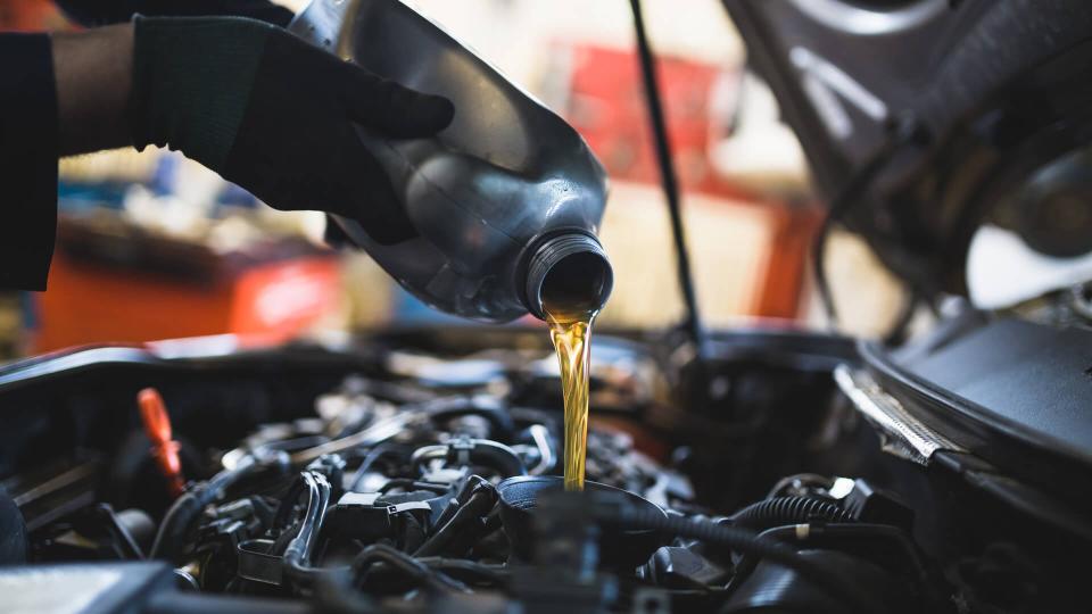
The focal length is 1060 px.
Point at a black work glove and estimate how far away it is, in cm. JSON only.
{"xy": [275, 115], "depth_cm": 60.7}
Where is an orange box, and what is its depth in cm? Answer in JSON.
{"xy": [182, 303], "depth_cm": 202.7}
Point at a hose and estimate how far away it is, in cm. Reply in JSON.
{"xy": [788, 513], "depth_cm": 61.0}
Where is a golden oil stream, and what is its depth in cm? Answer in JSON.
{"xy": [573, 388], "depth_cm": 67.5}
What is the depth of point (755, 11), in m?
1.00
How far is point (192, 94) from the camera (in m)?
0.60
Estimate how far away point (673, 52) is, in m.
2.96
